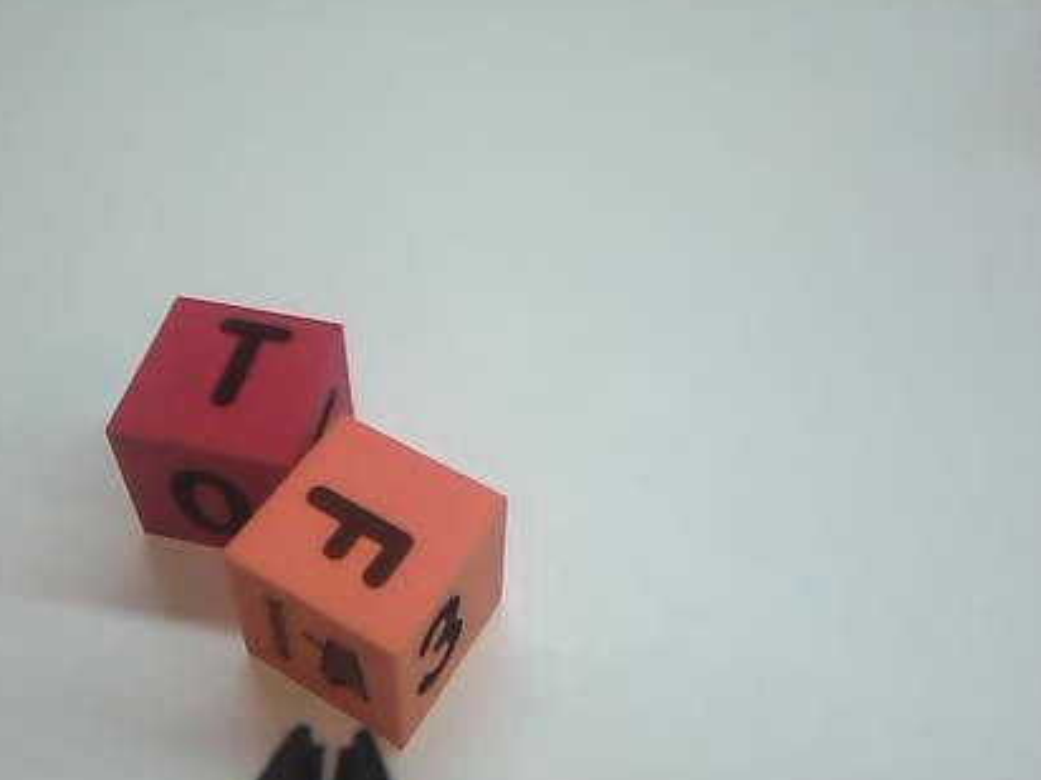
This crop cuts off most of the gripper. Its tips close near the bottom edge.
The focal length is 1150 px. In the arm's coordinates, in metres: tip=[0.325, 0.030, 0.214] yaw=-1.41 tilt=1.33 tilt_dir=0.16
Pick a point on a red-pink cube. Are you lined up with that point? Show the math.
Red-pink cube: at (221, 417)
Spot straight below the gripper: below the picture
Gap right in the picture: about -0.051 m
Gap up in the picture: about 0.154 m
Picture right, in the arm's axes = (cos(yaw), sin(yaw)) = (cos(-1.41), sin(-1.41)) = (0.160, -0.987)
Picture up, in the arm's axes = (-sin(yaw), cos(yaw)) = (0.987, 0.160)
Move = gap right * picture right + gap up * picture up = -0.051 * (0.160, -0.987) + 0.154 * (0.987, 0.160) = (0.144, 0.075) m
Goal = tip + move = (0.325, 0.030) + (0.144, 0.075) = (0.469, 0.105) m
Distance to move = sqrt(0.144^2 + 0.075^2) = 0.162 m
Lined up (within 0.02 m)? 0.162 >= 0.02, so no
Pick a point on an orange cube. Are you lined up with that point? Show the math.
Orange cube: at (367, 581)
Spot straight below the gripper: below the picture
Gap right in the picture: about -0.009 m
Gap up in the picture: about 0.106 m
Picture right, in the arm's axes = (cos(yaw), sin(yaw)) = (cos(-1.41), sin(-1.41)) = (0.160, -0.987)
Picture up, in the arm's axes = (-sin(yaw), cos(yaw)) = (0.987, 0.160)
Move = gap right * picture right + gap up * picture up = -0.009 * (0.160, -0.987) + 0.106 * (0.987, 0.160) = (0.103, 0.026) m
Goal = tip + move = (0.325, 0.030) + (0.103, 0.026) = (0.428, 0.056) m
Distance to move = sqrt(0.103^2 + 0.026^2) = 0.106 m
Lined up (within 0.02 m)? 0.106 >= 0.02, so no
